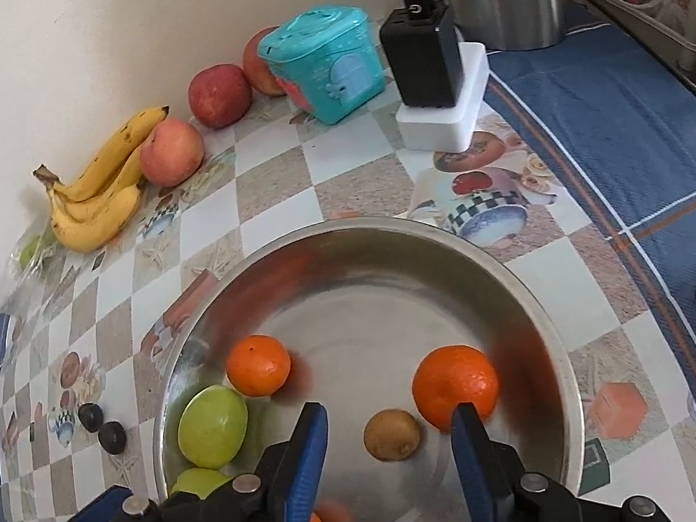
From the camera's view, the space between the green fruit at (212, 425) and the small brown fruit at (392, 436) lies on which side of the small brown fruit at (392, 436), left or right?

left

The arm sets a ruler down so it separates the green fruit at (212, 425) from the small brown fruit at (392, 436). Which side of the ruler is the small brown fruit at (392, 436) on in the image, left or right?

right

